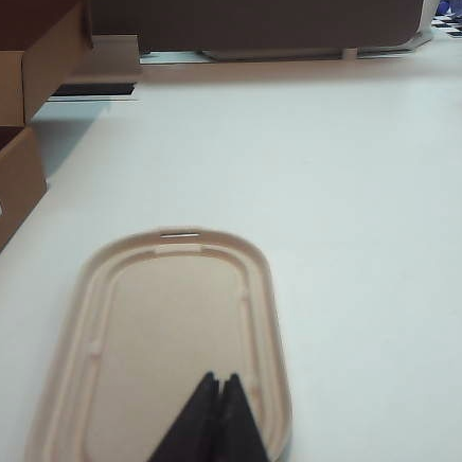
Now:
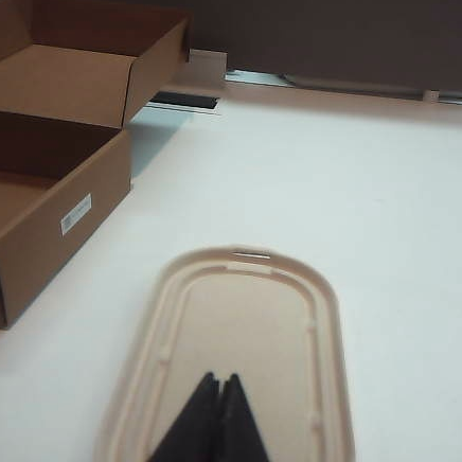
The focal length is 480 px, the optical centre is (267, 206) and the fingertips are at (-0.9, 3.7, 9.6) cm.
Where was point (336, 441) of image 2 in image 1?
[275, 400]
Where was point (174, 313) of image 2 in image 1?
[102, 305]
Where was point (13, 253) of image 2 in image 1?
out of view
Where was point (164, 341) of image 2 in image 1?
[94, 335]
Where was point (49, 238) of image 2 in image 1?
out of view
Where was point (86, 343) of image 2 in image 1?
[10, 352]
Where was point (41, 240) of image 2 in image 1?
out of view
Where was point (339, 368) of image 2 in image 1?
[274, 330]
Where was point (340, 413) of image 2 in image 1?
[277, 373]
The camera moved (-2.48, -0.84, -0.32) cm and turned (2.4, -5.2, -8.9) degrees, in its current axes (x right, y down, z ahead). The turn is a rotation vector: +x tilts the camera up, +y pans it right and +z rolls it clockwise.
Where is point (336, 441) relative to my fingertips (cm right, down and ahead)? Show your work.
In image 1: (275, 400)
Lens distortion: small
Corrected for the turn = (275, 400) rotated by (-2.4, 5.2, 8.9) degrees = (287, 427)
Shift in x = 287 - 336 = -49 px
Pixels from centre = 287 - 267 = 20 px
Depth = (focal length * move right - pixels from centre * move ahead) / shift = (480 * (-2.48) - 20 * (-0.32)) / (-49) = (-1190.4 - (-6.4)) / (-49) = -1184 / (-49) = 24.2 cm
Right of the camera = (x - centre x) * depth / focal length = (336 - 267) * 24.2 / 480 = 3.5 cm
Down from the camera = (y - centre y) * depth / focal length = (441 - 206) * 24.2 / 480 = 11.8 cm
From the fingertips = (right, down, depth) - fingertips = (3.5, 11.8, 24.2) - (-0.9, 3.7, 9.6) = (4.4, 8.1, 14.6) cm
If I closed now, would that point be between the fingertips? no
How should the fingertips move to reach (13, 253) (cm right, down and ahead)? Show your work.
In image 1: out of view, so can't triangulate
Estimated depth ~ 28.6 cm
Right of the camera = (x - centre x) * depth / focal length = (13 - 267) * 28.6 / 480 = -15.1 cm
Down from the camera = (y - centre y) * depth / focal length = (253 - 206) * 28.6 / 480 = 2.8 cm
From the fingertips = (right, down, depth) - fingertips = (-15.1, 2.8, 28.6) - (-0.9, 3.7, 9.6) = (-14.2, -0.9, 19.0) cm
If I closed now, would that point be between the fingertips? no
